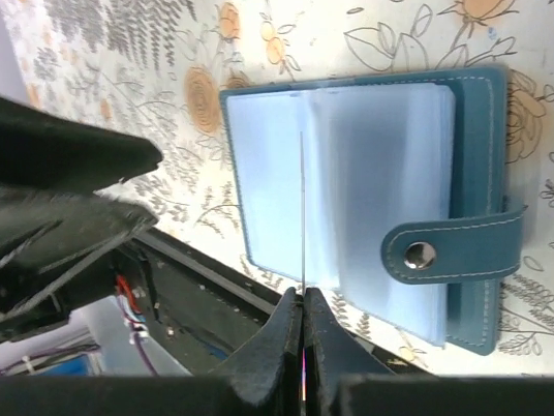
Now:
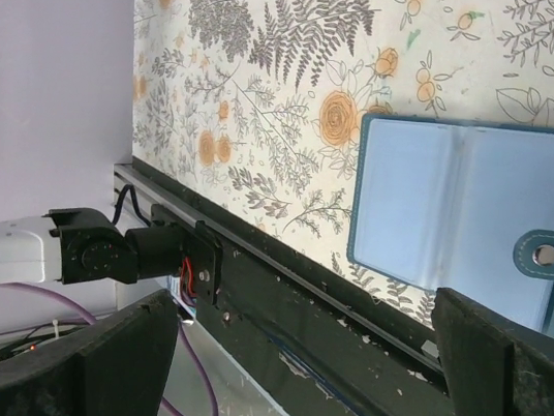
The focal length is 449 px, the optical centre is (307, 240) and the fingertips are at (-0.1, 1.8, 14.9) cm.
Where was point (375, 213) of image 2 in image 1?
[259, 208]
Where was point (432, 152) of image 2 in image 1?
[293, 127]
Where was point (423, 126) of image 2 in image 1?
[276, 97]
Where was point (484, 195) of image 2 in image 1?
[353, 174]
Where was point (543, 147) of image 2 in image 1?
[399, 103]
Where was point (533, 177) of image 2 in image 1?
[399, 144]
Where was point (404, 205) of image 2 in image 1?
[282, 195]
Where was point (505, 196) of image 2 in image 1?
[375, 173]
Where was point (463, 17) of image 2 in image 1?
out of view
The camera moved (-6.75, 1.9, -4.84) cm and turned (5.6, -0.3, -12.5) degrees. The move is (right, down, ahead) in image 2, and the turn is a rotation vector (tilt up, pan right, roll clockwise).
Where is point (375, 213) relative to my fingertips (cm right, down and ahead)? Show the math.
In image 1: (259, 208)
Lens distortion: small
With the camera's turn undone = (259, 208) rotated by (-5.6, 0.3, 12.5) degrees = (265, 242)
Parallax in x = 265 - 375 = -110 px
Pixels from centre = 265 - 307 = -42 px
Depth = (focal length * move right - pixels from centre * move ahead) / parallax = (449 * (-6.75) - (-42) * (-4.84)) / (-110) = (-3030.75 - 203.28) / (-110) = -3234.03 / (-110) = 29.4 cm
Right of the camera = (x - centre x) * depth / focal length = (375 - 307) * 29.4 / 449 = 4.5 cm
Down from the camera = (y - centre y) * depth / focal length = (213 - 240) * 29.4 / 449 = -1.8 cm
From the fingertips = (right, down, depth) - fingertips = (4.5, -1.8, 29.4) - (-0.1, 1.8, 14.9) = (4.6, -3.6, 14.5) cm
Would the fingertips close on that exact spot? no
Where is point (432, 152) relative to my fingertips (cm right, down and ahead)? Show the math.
In image 1: (293, 127)
Lens distortion: small
With the camera's turn undone = (293, 127) rotated by (-5.6, 0.3, 12.5) degrees = (315, 172)
Parallax in x = 315 - 432 = -117 px
Pixels from centre = 315 - 307 = 8 px
Depth = (focal length * move right - pixels from centre * move ahead) / parallax = (449 * (-6.75) - 8 * (-4.84)) / (-117) = (-3030.75 - (-38.72)) / (-117) = -2992.03 / (-117) = 25.6 cm
Right of the camera = (x - centre x) * depth / focal length = (432 - 307) * 25.6 / 449 = 7.1 cm
Down from the camera = (y - centre y) * depth / focal length = (152 - 240) * 25.6 / 449 = -5.0 cm
From the fingertips = (right, down, depth) - fingertips = (7.1, -5.0, 25.6) - (-0.1, 1.8, 14.9) = (7.2, -6.8, 10.7) cm
Would the fingertips close on that exact spot? no
